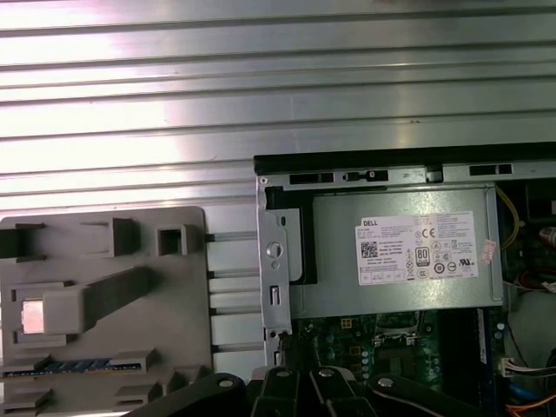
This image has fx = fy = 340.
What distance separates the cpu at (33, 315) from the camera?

The depth is 347 mm.

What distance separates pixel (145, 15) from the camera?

The depth is 383 mm.

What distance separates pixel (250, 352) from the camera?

The depth is 369 mm.

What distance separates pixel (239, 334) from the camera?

The depth is 370 mm.

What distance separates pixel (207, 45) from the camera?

The depth is 383 mm.

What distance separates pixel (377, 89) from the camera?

The depth is 385 mm.

